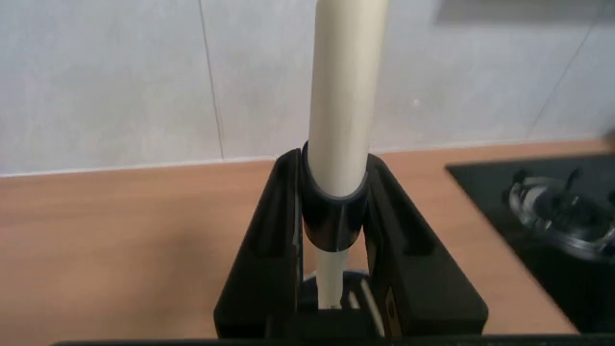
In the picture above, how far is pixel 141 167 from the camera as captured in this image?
0.66 meters

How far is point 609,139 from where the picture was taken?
94.0cm

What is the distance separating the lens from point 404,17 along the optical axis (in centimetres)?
60.4

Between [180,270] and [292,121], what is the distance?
1.290 ft

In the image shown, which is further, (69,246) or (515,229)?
(515,229)

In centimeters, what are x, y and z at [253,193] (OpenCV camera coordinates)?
(-10.9, 3.6, 62.3)

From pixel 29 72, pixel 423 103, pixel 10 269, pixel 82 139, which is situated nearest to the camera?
pixel 10 269

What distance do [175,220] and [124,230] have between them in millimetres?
82

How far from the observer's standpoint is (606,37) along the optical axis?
73.9cm

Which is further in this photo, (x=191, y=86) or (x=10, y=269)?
(x=191, y=86)

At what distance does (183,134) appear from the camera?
2.208 feet

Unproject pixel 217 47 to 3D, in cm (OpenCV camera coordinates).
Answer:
(-16.6, -23.5, 56.7)

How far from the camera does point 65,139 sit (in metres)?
0.62

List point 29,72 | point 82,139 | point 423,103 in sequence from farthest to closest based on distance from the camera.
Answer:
point 423,103 > point 82,139 > point 29,72

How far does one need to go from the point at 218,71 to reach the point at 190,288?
15.56 inches

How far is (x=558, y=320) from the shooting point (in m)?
0.48

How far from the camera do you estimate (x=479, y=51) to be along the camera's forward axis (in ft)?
2.27

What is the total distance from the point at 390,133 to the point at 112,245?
649mm

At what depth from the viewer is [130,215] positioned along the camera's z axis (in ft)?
1.79

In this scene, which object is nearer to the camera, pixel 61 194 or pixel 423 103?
pixel 61 194

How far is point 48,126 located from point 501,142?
3.695ft

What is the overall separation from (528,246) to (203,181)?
646 millimetres

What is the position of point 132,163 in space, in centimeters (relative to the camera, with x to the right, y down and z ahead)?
(-39.5, -2.6, 69.2)
